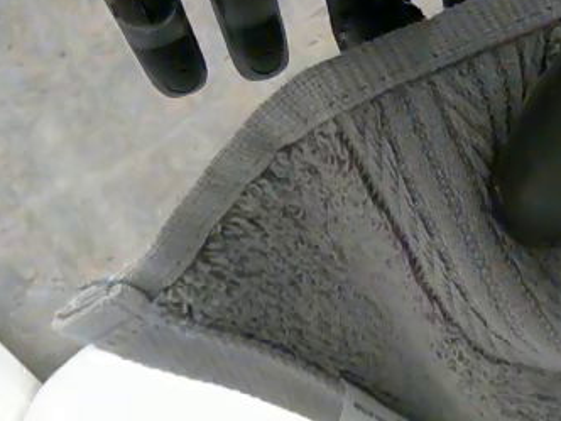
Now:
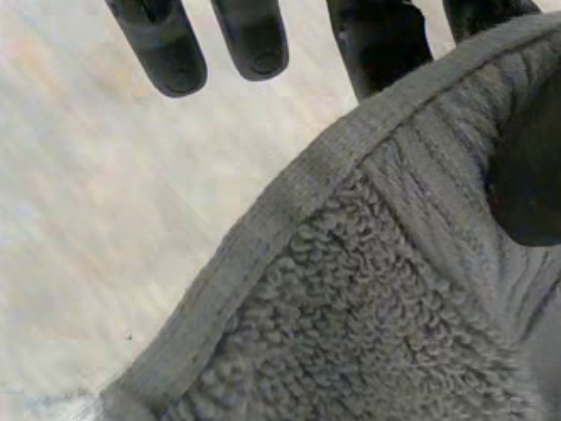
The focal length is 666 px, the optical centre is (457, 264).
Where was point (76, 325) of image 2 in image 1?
[34, 46]
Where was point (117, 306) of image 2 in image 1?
[72, 28]
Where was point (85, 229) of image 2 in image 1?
out of view
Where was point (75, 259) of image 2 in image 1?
out of view
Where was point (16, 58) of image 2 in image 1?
out of view
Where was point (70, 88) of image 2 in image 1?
out of view
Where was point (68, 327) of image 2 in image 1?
[26, 47]
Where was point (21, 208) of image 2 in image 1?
out of view
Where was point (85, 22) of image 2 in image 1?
out of view
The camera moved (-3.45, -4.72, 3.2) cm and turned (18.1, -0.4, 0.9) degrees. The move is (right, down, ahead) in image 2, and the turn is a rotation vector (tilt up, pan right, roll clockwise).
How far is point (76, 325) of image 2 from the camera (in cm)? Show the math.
Same point in image 1: (34, 46)
Lens distortion: too large to triangulate
Depth ≈ 54.7 cm
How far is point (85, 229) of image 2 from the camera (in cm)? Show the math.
Same point in image 1: out of view, so can't triangulate
Depth ≈ 55.0 cm
